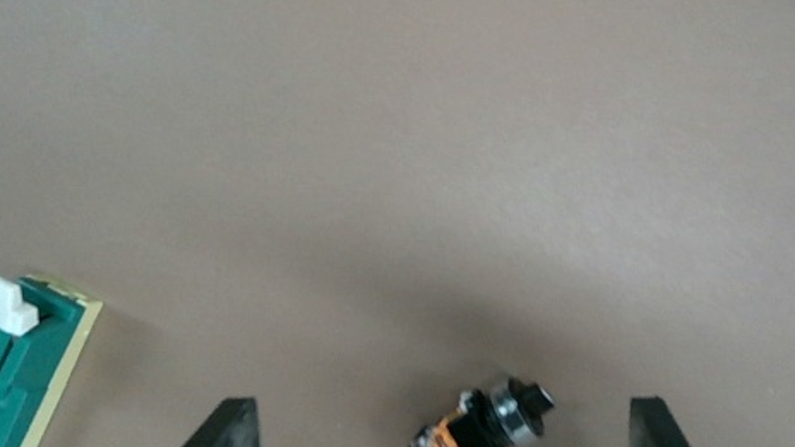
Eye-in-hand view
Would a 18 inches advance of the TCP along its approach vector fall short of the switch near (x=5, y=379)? no
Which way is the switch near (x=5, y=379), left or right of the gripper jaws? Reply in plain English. The lateral correction needed for the switch near (x=5, y=379) is to the left.
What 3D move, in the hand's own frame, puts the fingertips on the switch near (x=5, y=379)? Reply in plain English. The fingertips will meet the switch near (x=5, y=379) after a gripper-frame move of 9.9 inches to the left, 2.8 inches down and 7.6 inches forward.
